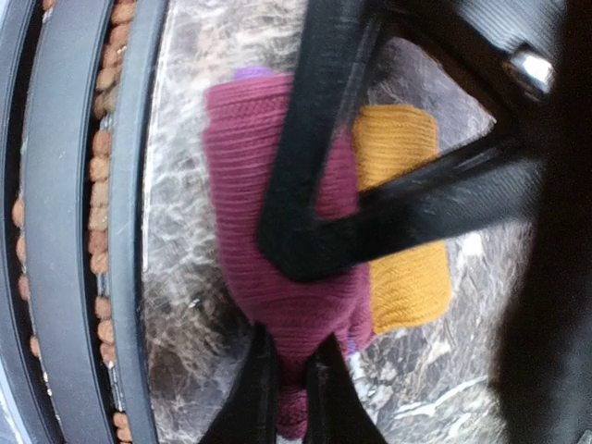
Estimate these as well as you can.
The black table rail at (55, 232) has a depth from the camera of 7.9cm.
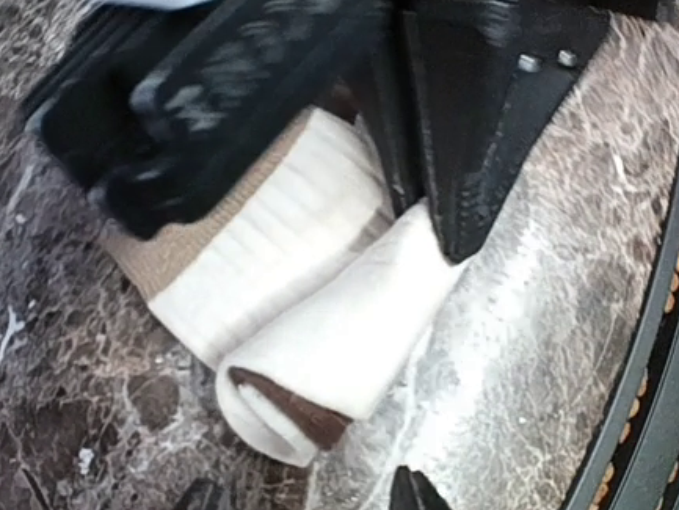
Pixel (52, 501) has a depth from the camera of 13.5cm.
